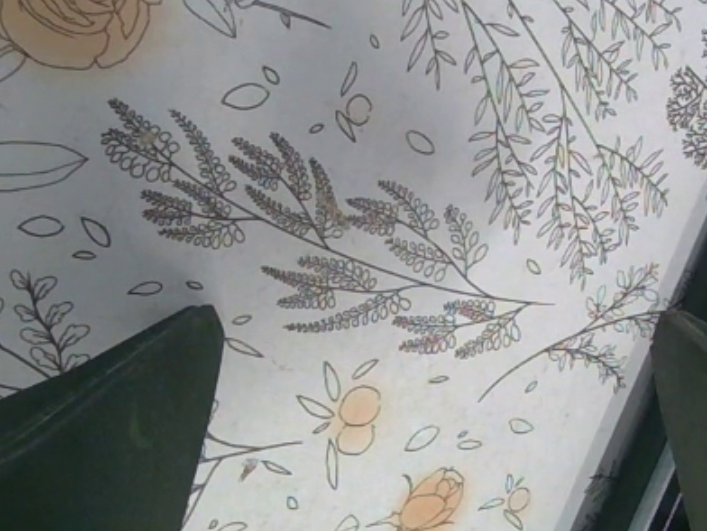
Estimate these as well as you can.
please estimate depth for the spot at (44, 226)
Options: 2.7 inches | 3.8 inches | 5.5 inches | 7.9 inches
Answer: 5.5 inches
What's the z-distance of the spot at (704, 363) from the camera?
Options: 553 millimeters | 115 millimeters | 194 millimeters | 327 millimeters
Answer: 115 millimeters
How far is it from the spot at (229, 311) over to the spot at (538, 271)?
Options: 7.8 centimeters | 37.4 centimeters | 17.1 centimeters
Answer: 7.8 centimeters
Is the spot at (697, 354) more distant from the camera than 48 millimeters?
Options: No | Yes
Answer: Yes
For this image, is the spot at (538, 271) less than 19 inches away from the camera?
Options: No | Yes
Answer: Yes
